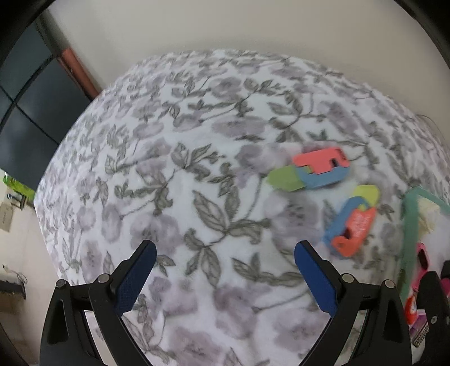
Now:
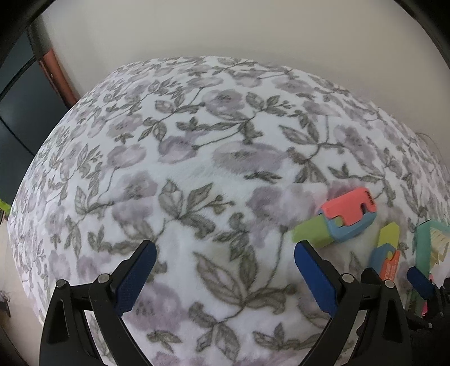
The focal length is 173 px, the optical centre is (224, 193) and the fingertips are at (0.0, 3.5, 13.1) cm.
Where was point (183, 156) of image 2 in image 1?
[191, 127]
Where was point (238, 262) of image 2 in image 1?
[224, 198]
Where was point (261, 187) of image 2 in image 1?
[246, 145]
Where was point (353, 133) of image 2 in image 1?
[337, 107]
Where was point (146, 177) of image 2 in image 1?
[163, 142]
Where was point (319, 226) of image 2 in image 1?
[290, 172]
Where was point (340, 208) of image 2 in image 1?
[309, 159]
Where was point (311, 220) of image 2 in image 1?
[283, 168]
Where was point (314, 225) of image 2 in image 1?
[286, 172]
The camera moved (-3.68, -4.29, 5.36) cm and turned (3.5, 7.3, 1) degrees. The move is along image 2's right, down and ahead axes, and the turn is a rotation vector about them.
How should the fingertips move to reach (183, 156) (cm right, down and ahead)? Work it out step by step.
Same point in image 1: (191, 127)
Lens distortion: too large to triangulate
Estimated depth: about 19.6 cm
Right of the camera: about -4.8 cm
Down from the camera: about -4.3 cm
Offset = (right, down, depth) - fingertips = (-4.8, -4.3, 19.6) - (0.0, 3.5, 13.1) = (-4.8, -7.8, 6.5) cm
Between the fingers? no
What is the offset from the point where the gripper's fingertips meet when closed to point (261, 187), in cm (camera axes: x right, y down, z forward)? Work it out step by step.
Same point in image 1: (246, 145)
Lens distortion: small
Corrected for the turn = (246, 145) rotated by (-3.5, -7.3, -1) degrees = (223, 156)
Disparity in x = 223 - 261 = -38 px
Pixels from centre = 223 - 224 = -1 px
Depth = (focal length * move right - pixels from centre * move ahead) / disparity = (173 * (-3.68) - (-1) * 5.36) / (-38) = (-636.64 - (-5.36)) / (-38) = -631.28 / (-38) = 16.6 cm
Right of the camera = (x - centre x) * depth / focal length = (261 - 224) * 16.6 / 173 = 3.6 cm
Down from the camera = (y - centre y) * depth / focal length = (187 - 193) * 16.6 / 173 = -0.6 cm
Offset = (right, down, depth) - fingertips = (3.6, -0.6, 16.6) - (0.0, 3.5, 13.1) = (3.6, -4.1, 3.5) cm
Between the fingers? no
